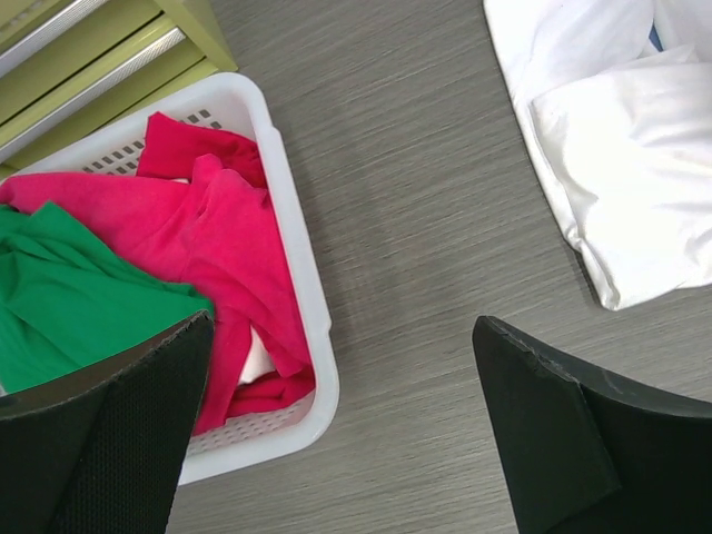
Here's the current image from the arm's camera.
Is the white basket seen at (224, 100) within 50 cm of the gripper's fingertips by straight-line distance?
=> Yes.
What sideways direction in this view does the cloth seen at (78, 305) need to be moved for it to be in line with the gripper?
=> right
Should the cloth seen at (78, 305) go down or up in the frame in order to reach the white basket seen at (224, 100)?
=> up
